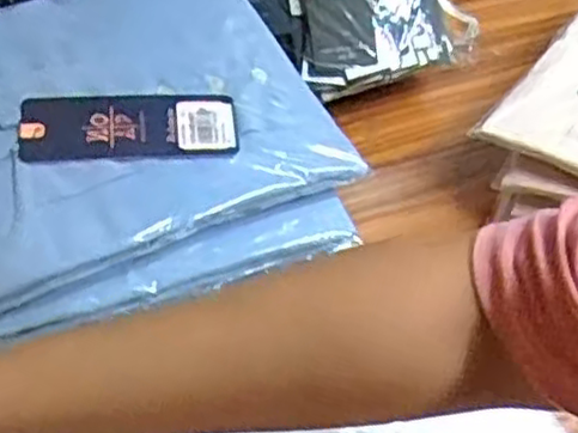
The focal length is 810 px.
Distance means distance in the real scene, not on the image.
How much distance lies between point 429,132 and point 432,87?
47 mm

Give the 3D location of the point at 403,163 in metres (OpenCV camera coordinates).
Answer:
(0.089, -0.041, 0.624)

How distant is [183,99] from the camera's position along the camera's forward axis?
47.4 centimetres

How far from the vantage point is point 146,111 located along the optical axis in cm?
46.4

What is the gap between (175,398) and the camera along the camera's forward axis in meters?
0.313

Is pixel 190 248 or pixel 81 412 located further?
pixel 190 248

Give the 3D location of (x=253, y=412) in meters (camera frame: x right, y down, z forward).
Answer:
(-0.014, 0.077, 0.323)

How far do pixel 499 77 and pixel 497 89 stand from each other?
0.014 meters

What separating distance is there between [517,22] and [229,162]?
41.1 centimetres

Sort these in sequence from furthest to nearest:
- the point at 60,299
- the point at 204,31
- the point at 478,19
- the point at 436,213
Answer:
the point at 478,19 > the point at 436,213 > the point at 204,31 > the point at 60,299

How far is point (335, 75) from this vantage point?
60.6cm

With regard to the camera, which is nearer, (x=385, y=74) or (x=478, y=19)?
(x=385, y=74)

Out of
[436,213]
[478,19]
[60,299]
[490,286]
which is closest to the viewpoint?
[490,286]

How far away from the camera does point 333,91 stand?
0.615 meters

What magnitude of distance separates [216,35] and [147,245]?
0.548 feet

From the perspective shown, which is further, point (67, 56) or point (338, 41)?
point (338, 41)

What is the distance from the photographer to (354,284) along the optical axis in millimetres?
317

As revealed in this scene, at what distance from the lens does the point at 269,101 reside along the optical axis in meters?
0.492

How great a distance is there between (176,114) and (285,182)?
74 mm

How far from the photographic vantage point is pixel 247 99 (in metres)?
0.483

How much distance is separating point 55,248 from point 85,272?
0.064 ft

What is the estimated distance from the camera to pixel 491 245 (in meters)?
0.313

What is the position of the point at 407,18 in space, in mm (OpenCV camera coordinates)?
(92, -155, 623)
